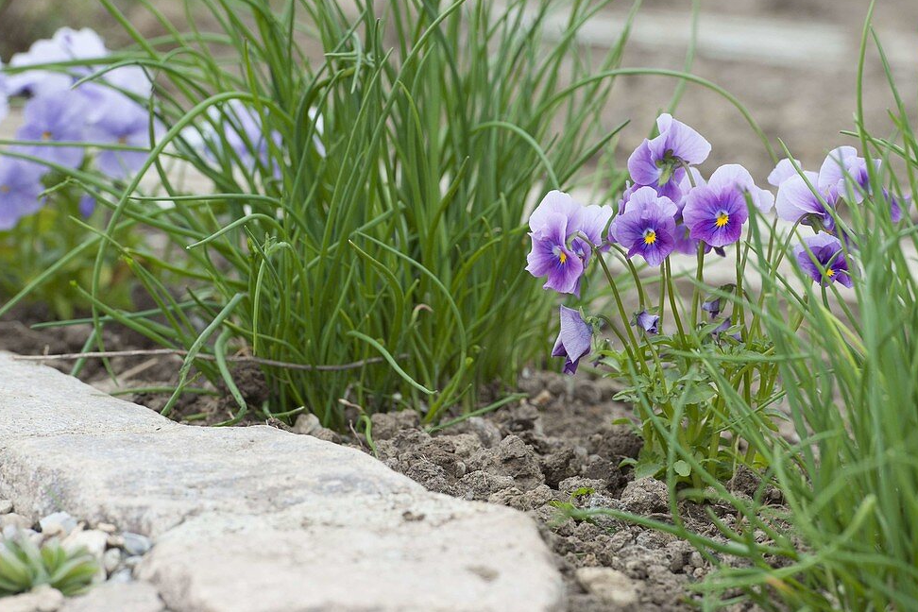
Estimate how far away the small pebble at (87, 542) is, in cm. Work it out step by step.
Edge pixels: (64, 538), (105, 551)
True size ≈ 2.0 cm
Size in the image = √((105 − 64)² + (551 − 538)²) = 43 px
Focal length ≈ 3750 px
Distance from the camera = focal length × true size / size in the image = 3750 × 2.0 / 43 = 174.4 cm
